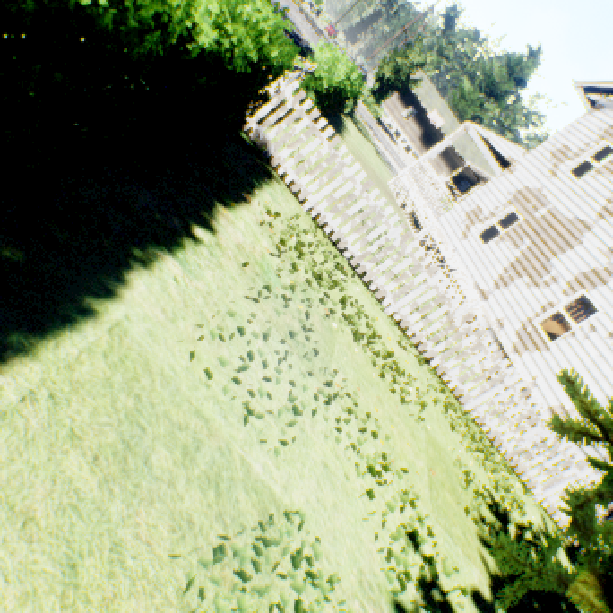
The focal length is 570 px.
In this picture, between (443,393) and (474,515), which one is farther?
(443,393)

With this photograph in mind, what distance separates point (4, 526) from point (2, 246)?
1.76m

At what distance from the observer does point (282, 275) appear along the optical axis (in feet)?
24.4

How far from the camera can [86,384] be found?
11.8 ft

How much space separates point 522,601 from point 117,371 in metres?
6.47

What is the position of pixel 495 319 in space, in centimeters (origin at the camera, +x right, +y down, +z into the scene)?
(542, 33, 1607)

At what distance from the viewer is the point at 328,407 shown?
20.1 ft

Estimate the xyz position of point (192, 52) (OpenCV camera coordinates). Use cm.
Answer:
(-87, -199, 438)

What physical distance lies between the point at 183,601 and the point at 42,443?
1138 mm

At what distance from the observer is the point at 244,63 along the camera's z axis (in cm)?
555

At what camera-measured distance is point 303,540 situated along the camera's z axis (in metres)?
4.44

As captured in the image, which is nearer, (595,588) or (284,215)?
(595,588)

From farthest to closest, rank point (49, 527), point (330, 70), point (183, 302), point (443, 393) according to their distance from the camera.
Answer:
1. point (330, 70)
2. point (443, 393)
3. point (183, 302)
4. point (49, 527)

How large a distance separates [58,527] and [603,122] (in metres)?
20.1

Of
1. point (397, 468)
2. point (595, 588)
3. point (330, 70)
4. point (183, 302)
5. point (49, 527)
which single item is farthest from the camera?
point (330, 70)

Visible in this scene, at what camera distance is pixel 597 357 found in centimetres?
1319

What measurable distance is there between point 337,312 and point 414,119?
187ft

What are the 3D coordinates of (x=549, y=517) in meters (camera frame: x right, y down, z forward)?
(5.05, 4.29, 11.89)

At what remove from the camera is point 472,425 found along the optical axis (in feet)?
36.4

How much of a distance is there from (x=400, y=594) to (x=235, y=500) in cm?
207

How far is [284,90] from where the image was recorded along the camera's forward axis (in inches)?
379

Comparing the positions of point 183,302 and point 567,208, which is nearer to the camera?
point 183,302

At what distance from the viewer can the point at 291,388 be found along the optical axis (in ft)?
19.0
